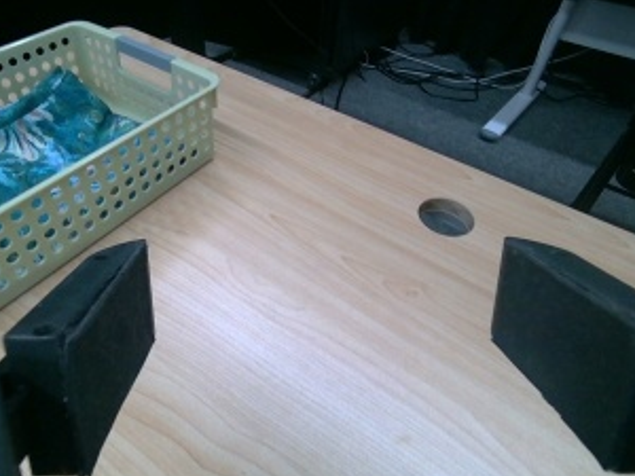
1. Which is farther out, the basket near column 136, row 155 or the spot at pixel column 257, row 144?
The spot at pixel column 257, row 144.
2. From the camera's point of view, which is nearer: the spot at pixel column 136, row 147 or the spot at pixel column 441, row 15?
The spot at pixel column 136, row 147.
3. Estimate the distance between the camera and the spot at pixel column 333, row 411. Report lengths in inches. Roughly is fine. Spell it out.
Twelve inches.
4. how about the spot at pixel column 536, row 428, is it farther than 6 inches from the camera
Yes.
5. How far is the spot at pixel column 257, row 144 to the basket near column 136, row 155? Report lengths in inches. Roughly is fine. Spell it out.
Six inches.
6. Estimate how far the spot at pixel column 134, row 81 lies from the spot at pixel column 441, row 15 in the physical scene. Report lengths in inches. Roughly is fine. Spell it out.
Seventy-six inches.
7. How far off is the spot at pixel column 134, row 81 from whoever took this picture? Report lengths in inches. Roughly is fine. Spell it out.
Eighteen inches.
